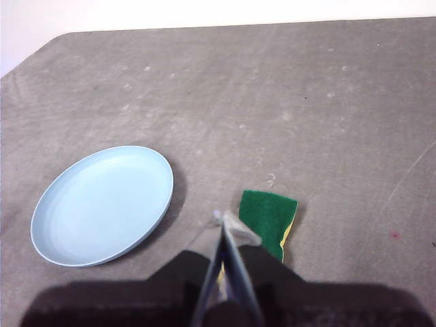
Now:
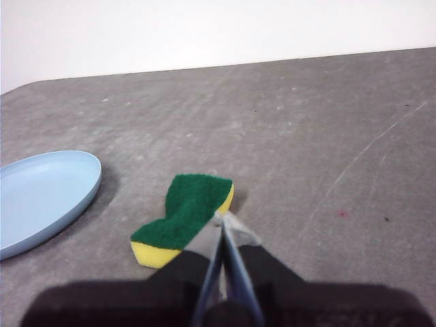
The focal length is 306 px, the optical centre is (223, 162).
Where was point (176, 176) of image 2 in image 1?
[245, 191]
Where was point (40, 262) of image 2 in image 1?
[139, 262]
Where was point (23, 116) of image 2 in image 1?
[69, 85]
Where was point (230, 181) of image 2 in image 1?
[295, 201]
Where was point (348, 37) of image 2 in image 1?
out of view
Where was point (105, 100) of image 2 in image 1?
[147, 69]
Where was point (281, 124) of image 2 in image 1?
[333, 119]
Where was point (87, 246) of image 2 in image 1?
[174, 249]
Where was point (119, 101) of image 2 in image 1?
[162, 72]
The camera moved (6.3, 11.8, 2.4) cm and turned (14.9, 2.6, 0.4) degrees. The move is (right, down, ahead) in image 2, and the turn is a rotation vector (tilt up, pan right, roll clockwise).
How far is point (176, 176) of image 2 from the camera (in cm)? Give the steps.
Same point in image 1: (245, 191)
Lens distortion: small
Corrected for the turn = (245, 191) rotated by (-14.9, -2.6, -0.4) degrees = (232, 275)
Shift in y = 275 - 176 = 99 px
Pixels from centre = 275 - 162 = 113 px
Depth = (focal length * move down - pixels from centre * move ahead) / shift = (306 * 11.8 - 113 * 2.4) / 99 = (3610.8 - 271.2) / 99 = 3339.6 / 99 = 33.7 cm
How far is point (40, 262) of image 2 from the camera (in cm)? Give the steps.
Same point in image 1: (139, 262)
Lens distortion: small
Corrected for the turn = (139, 262) rotated by (-14.9, -2.6, -0.4) degrees = (112, 364)
Shift in y = 364 - 262 = 102 px
Pixels from centre = 364 - 162 = 202 px
Depth = (focal length * move down - pixels from centre * move ahead) / shift = (306 * 11.8 - 202 * 2.4) / 102 = (3610.8 - 484.8) / 102 = 3126 / 102 = 30.6 cm
